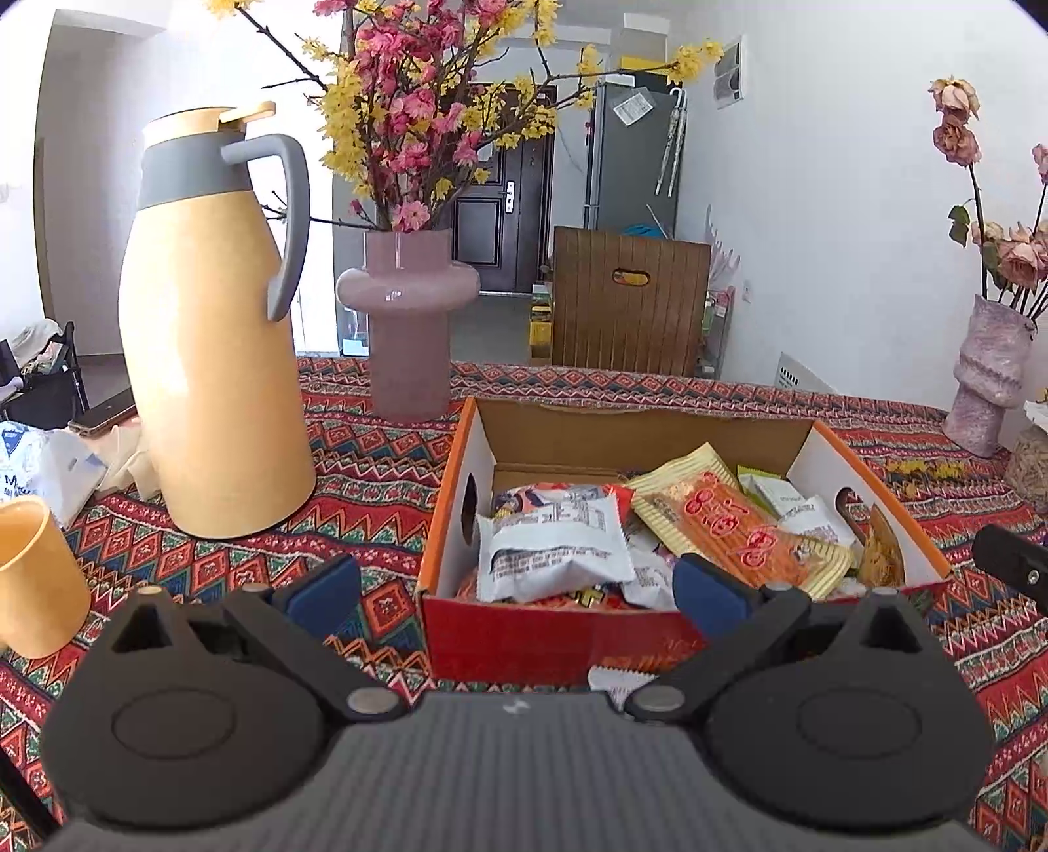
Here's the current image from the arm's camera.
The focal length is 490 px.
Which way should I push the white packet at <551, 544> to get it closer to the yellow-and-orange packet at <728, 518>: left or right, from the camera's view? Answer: right
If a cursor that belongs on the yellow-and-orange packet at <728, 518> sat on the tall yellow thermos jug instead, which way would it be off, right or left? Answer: left
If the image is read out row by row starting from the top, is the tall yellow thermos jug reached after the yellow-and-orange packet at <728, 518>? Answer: no
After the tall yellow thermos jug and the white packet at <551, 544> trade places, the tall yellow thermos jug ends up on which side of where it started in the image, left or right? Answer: right
